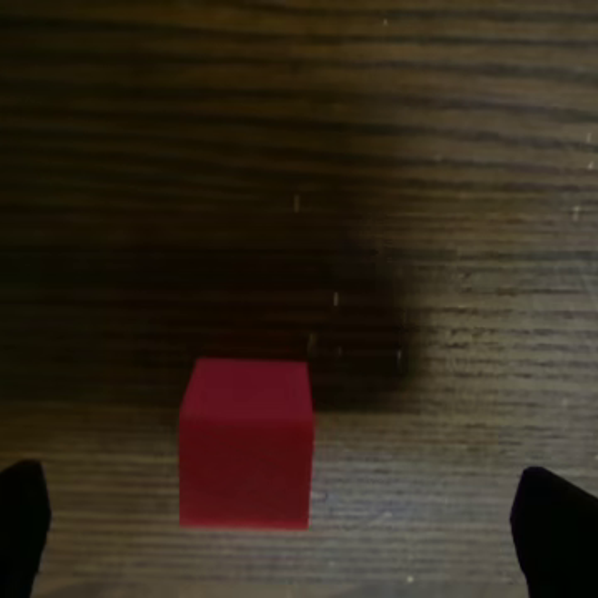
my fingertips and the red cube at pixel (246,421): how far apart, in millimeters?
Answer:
15 millimeters.
